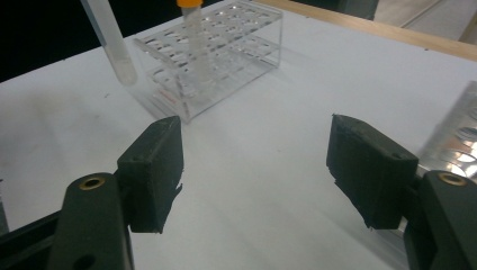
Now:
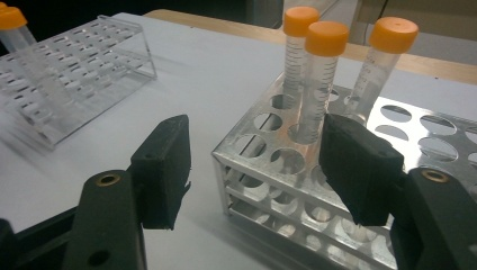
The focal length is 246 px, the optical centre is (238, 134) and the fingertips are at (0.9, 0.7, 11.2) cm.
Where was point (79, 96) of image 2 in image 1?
[216, 76]
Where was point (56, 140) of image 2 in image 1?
[192, 114]
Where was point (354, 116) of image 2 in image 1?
out of view
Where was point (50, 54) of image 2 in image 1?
[199, 33]
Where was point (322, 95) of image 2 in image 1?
out of view
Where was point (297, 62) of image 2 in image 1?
out of view
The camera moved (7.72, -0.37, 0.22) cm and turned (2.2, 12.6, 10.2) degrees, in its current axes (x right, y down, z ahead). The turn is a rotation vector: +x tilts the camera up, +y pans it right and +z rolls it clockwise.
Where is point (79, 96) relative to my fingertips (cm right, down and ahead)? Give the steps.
In image 1: (216, 76)
Lens distortion: small
Without the rotation = (216, 76) rotated by (-2.2, -12.6, -10.2) degrees = (150, 93)
Shift in x = 150 − 79 = 71 px
Pixels from centre = 150 − 238 = -88 px
Depth = (focal length × move right − pixels from centre × move ahead) ÷ shift = (246 × 7.72 − (-88) × 0.22) ÷ 71 = (1899.12 − (-19.36)) ÷ 71 = 1918.48 ÷ 71 = 27.0 cm
Right of the camera ≈ -17.7 cm
Down from the camera ≈ -4.3 cm
From the fingertips = (right, down, depth) − fingertips = (-17.7, -4.3, 27.0) − (0.9, 0.7, 11.2) = (-18.6, -5.0, 15.8) cm
Is that point where the fingertips would close? no
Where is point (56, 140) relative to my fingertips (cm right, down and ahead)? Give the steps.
In image 1: (192, 114)
Lens distortion: small
Without the rotation = (192, 114) rotated by (-2.2, -12.6, -10.2) degrees = (131, 136)
Shift in x = 131 − 56 = 75 px
Pixels from centre = 131 − 238 = -107 px
Depth = (focal length × move right − pixels from centre × move ahead) ÷ shift = (246 × 7.72 − (-107) × 0.22) ÷ 75 = (1899.12 − (-23.54)) ÷ 75 = 1922.66 ÷ 75 = 25.6 cm
Right of the camera ≈ -19.1 cm
Down from the camera ≈ 0.5 cm
From the fingertips = (right, down, depth) − fingertips = (-19.1, 0.5, 25.6) − (0.9, 0.7, 11.2) = (-20.0, -0.2, 14.4) cm
Is that point where the fingertips would close? no
